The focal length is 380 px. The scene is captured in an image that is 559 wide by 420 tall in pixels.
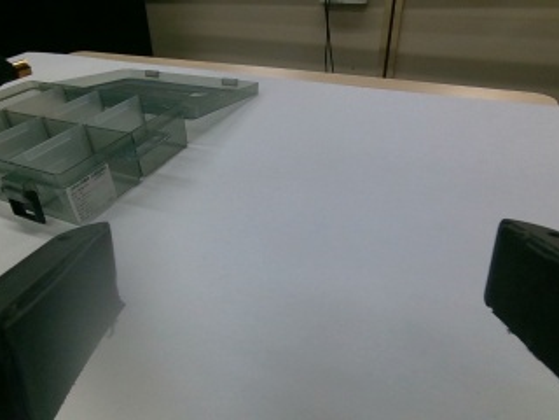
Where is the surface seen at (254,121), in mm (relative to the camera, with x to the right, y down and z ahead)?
(-25, -86, 371)

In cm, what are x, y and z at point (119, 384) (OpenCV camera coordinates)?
(-6.9, 7.6, 16.1)

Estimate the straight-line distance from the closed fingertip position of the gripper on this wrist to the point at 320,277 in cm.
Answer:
10.0

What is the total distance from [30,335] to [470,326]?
18.0 centimetres

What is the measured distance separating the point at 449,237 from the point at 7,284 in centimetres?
22.3

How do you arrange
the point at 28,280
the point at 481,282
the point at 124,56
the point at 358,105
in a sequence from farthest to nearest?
the point at 124,56
the point at 358,105
the point at 481,282
the point at 28,280

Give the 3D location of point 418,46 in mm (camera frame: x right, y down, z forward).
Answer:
(521, -614, 1439)

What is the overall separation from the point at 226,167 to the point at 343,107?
0.512ft

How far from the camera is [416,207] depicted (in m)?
0.254

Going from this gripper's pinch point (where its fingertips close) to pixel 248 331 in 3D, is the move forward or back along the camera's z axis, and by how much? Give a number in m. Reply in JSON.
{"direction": "forward", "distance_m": 0.068}

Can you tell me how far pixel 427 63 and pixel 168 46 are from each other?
3.696 ft

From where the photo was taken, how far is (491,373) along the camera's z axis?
6.35 inches

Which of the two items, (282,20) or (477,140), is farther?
(282,20)

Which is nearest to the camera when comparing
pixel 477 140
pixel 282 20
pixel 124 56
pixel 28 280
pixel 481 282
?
pixel 28 280

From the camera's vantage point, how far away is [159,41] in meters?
1.731

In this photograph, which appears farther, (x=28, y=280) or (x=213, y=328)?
(x=213, y=328)

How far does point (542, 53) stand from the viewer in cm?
133.8

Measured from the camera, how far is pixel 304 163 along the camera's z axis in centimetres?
30.4

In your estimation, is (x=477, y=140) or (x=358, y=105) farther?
(x=358, y=105)

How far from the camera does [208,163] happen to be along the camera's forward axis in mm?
310

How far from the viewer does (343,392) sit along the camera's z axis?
0.156 meters

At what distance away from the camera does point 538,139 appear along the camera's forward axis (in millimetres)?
325

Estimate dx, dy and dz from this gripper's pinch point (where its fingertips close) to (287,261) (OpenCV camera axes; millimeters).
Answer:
(0, 23, 104)

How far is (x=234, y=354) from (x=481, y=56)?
5.140ft

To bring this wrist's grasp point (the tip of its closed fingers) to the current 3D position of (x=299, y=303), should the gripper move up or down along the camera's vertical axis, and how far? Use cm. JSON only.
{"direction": "down", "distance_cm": 4.1}

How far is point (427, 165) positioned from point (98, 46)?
125.0 cm

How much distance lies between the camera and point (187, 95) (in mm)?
425
